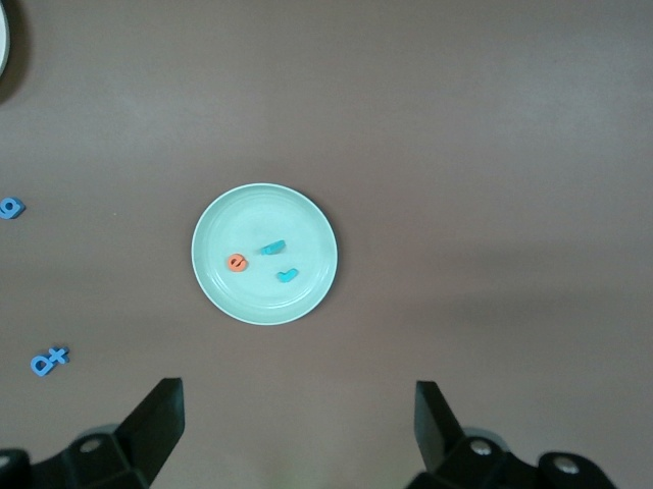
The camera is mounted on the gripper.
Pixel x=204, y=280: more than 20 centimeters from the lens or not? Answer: yes
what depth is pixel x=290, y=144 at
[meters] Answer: approximately 0.527 meters
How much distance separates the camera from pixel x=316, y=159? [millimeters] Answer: approximately 531 millimeters
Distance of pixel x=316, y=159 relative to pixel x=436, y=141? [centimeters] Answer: approximately 16.1 centimeters
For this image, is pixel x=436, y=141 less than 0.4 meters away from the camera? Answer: no
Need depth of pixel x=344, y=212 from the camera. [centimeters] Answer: approximately 54.4 centimeters
